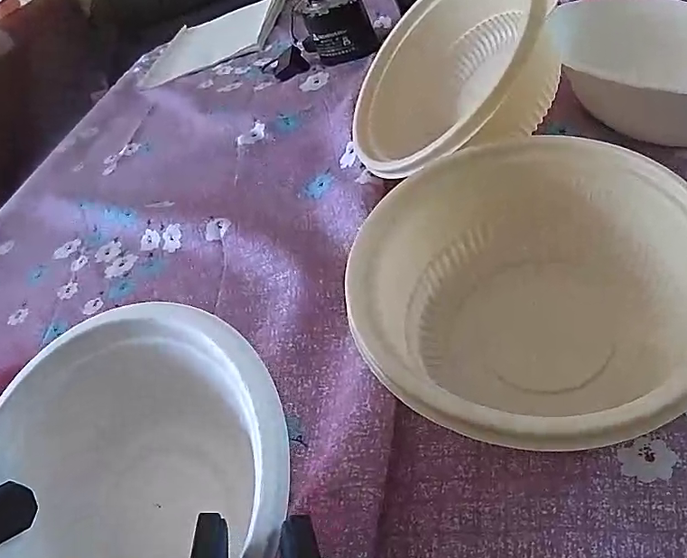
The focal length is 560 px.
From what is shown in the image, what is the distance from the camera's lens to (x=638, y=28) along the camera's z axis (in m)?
0.312

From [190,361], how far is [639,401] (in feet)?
0.442

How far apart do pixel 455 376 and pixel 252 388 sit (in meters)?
0.102

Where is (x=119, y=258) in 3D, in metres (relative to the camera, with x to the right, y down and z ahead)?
(-0.154, -0.018, 0.365)

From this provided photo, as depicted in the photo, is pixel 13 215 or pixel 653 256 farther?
pixel 13 215

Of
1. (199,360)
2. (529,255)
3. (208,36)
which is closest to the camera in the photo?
(199,360)

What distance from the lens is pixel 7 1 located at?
1.459m

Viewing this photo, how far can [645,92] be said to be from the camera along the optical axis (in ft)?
0.789

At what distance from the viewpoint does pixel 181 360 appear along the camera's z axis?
165mm

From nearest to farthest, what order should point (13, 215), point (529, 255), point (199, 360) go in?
point (199, 360)
point (529, 255)
point (13, 215)

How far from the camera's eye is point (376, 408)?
200 millimetres

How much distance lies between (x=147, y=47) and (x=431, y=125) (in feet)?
5.084

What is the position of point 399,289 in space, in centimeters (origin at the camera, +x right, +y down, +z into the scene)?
(2.2, 0.4, 22.1)

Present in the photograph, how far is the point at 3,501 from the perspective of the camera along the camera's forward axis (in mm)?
146

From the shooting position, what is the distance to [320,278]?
274 mm

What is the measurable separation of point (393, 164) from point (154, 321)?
154 millimetres

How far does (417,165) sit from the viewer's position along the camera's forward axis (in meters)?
0.257

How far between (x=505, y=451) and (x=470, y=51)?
0.251 meters

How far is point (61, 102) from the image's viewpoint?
5.177 feet

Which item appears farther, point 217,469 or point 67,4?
point 67,4

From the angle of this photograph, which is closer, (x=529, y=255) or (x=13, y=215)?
(x=529, y=255)

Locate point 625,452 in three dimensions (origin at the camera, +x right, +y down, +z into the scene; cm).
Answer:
(10.2, 5.5, 17.1)

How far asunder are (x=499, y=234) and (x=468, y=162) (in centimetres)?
3.3
